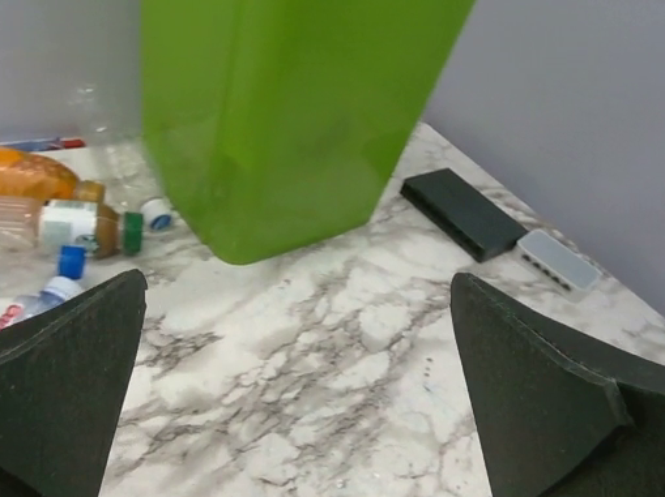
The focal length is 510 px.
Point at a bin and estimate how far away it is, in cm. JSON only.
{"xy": [303, 21], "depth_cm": 38.2}
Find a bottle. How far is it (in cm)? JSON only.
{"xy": [0, 171], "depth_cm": 48.3}
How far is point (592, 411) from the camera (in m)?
0.073
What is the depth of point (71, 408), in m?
0.105
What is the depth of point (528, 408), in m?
0.095
